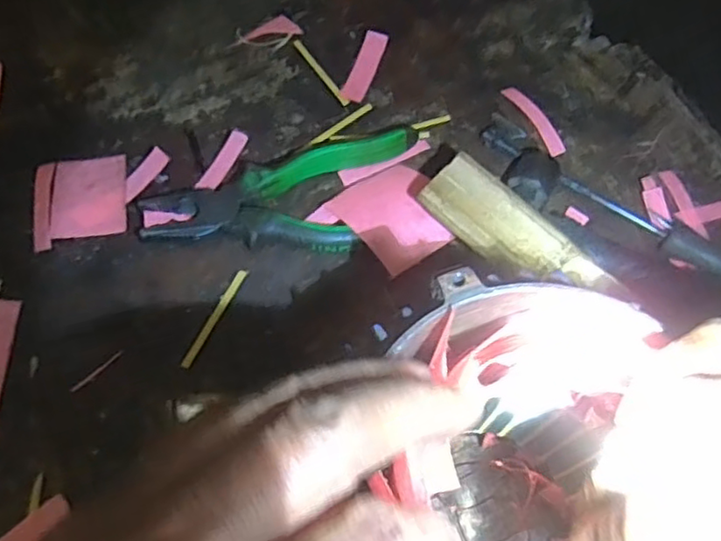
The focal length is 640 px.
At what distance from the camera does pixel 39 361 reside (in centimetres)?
37.8

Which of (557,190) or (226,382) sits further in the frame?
(557,190)

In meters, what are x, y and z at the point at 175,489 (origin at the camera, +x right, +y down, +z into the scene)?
(-0.040, 0.048, 0.140)

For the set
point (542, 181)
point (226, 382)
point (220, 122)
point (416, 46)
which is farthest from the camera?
point (416, 46)

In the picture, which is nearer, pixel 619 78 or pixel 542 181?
pixel 542 181

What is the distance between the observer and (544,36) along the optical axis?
0.54 metres

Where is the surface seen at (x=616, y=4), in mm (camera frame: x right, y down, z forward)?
(697, -723, 1757)

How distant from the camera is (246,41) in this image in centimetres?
51.2

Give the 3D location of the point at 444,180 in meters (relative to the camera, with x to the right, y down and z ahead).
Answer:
(0.052, -0.056, 0.401)

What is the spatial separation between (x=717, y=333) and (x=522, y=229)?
0.20 meters

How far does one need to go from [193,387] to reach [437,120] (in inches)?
10.40

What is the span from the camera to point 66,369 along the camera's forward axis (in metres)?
0.38

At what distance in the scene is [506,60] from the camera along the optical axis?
1.711 ft

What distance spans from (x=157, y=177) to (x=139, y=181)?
0.47 inches

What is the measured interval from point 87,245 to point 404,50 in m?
0.29

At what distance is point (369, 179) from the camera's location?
450 millimetres

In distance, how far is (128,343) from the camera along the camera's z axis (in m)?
0.39

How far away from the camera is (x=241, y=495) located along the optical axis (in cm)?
13.6

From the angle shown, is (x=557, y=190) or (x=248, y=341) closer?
(x=248, y=341)

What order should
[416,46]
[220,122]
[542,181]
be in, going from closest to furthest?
1. [542,181]
2. [220,122]
3. [416,46]

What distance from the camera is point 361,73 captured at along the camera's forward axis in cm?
50.4

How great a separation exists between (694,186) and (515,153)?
0.433 ft
